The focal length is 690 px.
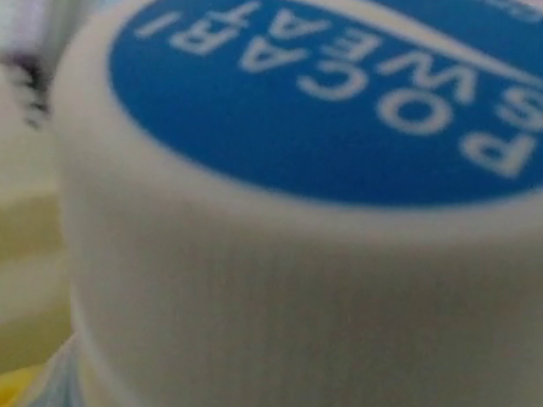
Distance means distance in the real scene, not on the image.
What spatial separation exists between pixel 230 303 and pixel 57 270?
0.449ft

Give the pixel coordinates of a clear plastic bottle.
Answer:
(349, 236)

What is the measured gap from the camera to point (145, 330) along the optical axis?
53mm

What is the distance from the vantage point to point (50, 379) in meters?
0.083

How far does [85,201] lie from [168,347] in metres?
0.012

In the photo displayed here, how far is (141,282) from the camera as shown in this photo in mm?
50

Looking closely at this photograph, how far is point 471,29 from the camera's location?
0.067m

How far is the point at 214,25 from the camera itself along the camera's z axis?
64mm

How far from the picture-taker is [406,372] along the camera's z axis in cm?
4.9

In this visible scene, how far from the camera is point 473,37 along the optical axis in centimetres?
6.5

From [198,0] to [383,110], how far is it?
24mm

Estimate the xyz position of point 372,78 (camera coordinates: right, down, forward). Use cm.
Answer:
(0.9, -1.1, 5.8)

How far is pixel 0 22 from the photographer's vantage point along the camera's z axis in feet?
1.996

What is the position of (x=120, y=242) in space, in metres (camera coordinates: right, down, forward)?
(-0.011, 0.003, 0.050)
